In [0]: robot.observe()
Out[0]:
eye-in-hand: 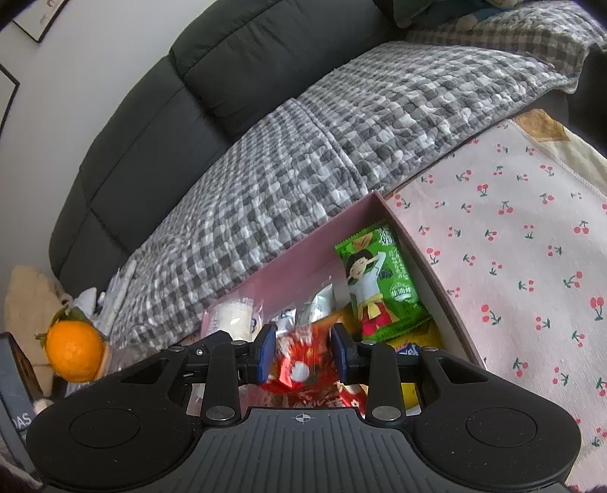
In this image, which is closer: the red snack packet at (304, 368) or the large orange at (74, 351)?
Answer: The red snack packet.
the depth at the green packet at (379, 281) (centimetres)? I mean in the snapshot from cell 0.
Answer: About 19.6 cm.
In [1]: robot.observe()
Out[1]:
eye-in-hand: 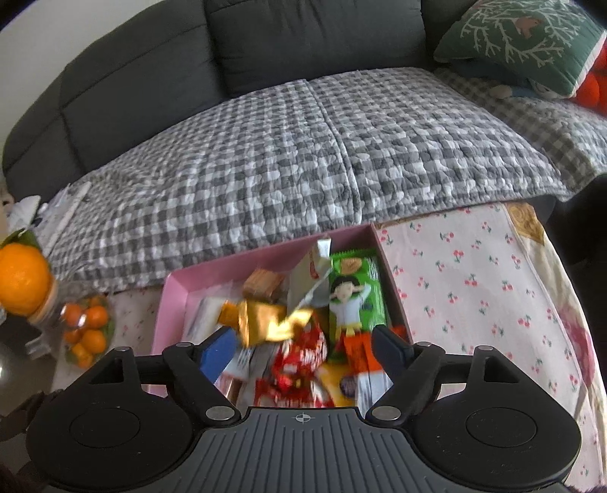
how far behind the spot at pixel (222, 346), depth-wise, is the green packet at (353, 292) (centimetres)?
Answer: About 13.1 cm.
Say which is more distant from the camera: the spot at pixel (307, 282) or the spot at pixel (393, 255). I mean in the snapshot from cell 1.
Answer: The spot at pixel (393, 255).
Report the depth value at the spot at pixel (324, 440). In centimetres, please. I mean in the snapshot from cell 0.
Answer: About 4.9 cm.
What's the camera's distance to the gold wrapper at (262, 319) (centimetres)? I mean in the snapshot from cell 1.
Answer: About 24.3 cm.
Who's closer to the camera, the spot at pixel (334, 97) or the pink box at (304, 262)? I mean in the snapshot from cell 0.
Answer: The pink box at (304, 262).
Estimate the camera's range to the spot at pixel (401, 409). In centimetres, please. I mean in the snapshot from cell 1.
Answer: About 5.7 cm.
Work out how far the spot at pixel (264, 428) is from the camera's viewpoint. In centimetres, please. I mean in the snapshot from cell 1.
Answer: About 5.3 cm.
